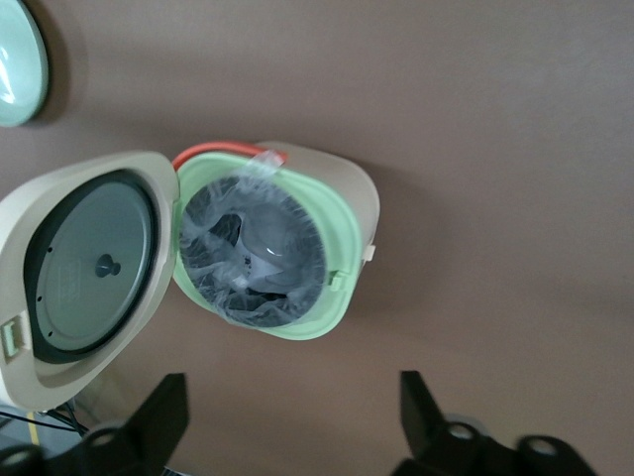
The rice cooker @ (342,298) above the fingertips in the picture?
yes
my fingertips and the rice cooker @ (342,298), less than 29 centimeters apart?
yes
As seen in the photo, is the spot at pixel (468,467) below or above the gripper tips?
below
